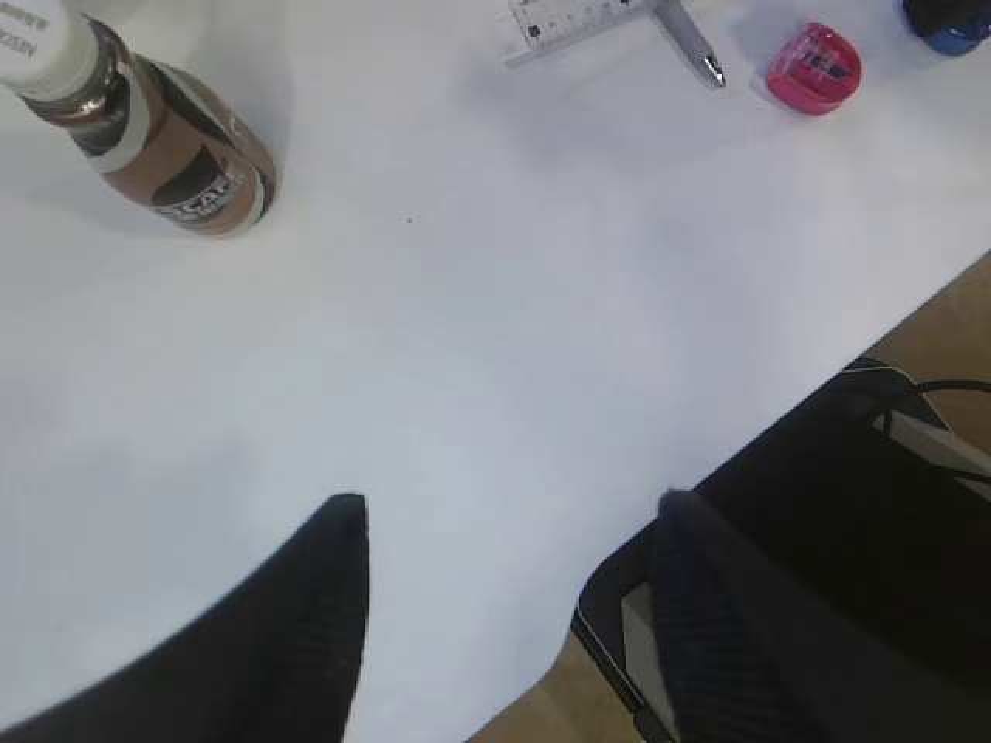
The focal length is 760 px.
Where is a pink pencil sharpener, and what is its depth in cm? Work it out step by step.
Position in the image: (816, 70)
Edges: (787, 45), (843, 101)
Size in the image = sqrt((843 - 787)^2 + (101 - 45)^2) = 79 px
True size ≈ 3.9 cm
Depth = focal length * true size / size in the image = 760 * 3.9 / 79 = 37.5 cm
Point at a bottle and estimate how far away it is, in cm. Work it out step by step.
Position in the image: (157, 132)
Edges: (96, 170), (158, 64)
Size in the image = sqrt((158 - 96)^2 + (170 - 64)^2) = 123 px
True size ≈ 4.6 cm
Depth = focal length * true size / size in the image = 760 * 4.6 / 123 = 28.4 cm
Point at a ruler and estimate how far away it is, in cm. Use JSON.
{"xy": [542, 27], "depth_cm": 39.7}
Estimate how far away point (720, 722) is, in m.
0.091
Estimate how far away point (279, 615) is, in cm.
8.2
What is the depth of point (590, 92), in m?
0.394
